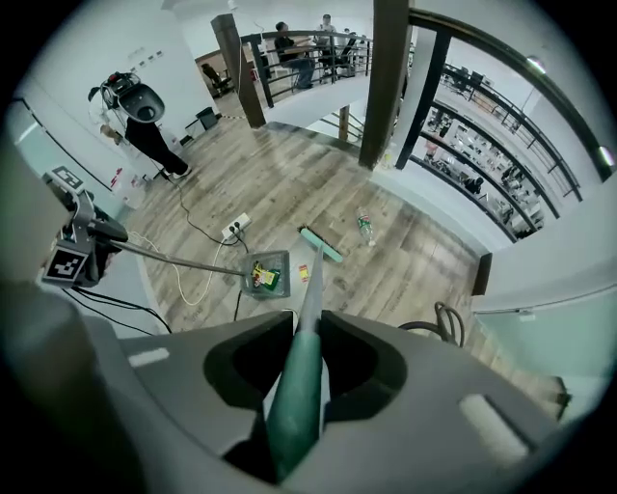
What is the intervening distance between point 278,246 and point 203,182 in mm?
1112

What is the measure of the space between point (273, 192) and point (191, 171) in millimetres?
1262

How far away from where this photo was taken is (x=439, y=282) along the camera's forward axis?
68.5 centimetres

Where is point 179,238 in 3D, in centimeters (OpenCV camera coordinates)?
(-109.1, -2.8, 99.3)

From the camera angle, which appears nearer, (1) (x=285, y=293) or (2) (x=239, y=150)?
(1) (x=285, y=293)

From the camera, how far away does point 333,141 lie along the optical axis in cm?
121.6

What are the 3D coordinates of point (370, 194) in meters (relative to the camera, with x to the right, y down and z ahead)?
(0.426, -0.332, 0.948)

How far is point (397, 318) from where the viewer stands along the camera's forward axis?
0.651 metres

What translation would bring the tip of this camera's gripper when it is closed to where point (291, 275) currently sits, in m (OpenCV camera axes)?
(-0.092, 0.133, 0.694)

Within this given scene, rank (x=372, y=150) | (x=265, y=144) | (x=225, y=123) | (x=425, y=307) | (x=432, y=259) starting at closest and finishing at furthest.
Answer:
1. (x=425, y=307)
2. (x=432, y=259)
3. (x=372, y=150)
4. (x=265, y=144)
5. (x=225, y=123)

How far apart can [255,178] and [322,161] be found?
56.9 centimetres

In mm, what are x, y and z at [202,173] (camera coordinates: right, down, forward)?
(-1144, -741, 1281)

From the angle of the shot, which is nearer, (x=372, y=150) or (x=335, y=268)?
(x=335, y=268)

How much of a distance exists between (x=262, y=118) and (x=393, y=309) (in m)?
2.256

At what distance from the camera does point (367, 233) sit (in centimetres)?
79.6

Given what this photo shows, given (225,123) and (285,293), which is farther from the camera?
(225,123)

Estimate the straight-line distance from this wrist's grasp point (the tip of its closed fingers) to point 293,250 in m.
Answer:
0.752

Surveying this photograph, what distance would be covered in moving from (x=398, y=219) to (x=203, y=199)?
1565 mm

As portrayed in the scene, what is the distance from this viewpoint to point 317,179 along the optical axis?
40.94 inches

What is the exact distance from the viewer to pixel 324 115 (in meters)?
2.109

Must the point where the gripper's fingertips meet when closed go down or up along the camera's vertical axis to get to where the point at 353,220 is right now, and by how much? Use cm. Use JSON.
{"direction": "up", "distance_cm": 18.8}

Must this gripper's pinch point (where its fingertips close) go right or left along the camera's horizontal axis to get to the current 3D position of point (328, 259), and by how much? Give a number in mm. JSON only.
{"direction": "right", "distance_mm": 113}

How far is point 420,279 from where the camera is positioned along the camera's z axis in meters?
0.709

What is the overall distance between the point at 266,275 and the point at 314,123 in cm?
279.7

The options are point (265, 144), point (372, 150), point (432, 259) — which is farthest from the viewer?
point (265, 144)

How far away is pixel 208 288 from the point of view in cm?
81.6

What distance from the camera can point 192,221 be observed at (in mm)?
1040
